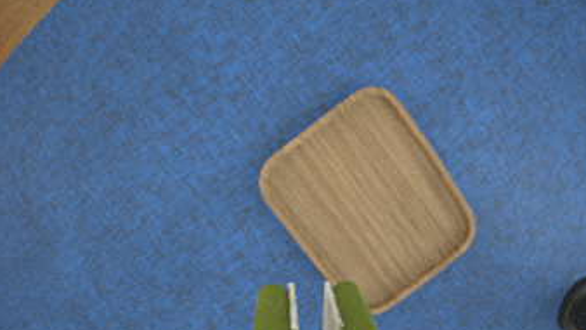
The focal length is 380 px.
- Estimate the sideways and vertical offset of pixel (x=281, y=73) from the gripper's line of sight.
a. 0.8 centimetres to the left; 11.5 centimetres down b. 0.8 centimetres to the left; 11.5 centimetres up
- b. 0.8 centimetres to the left; 11.5 centimetres up
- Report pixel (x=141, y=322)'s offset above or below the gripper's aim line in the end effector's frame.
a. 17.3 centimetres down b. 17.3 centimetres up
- a. 17.3 centimetres down
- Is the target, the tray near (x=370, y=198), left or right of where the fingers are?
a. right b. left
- a. right
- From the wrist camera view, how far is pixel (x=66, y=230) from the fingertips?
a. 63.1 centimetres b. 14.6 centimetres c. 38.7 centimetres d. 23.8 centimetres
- c. 38.7 centimetres
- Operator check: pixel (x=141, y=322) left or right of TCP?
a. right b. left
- b. left
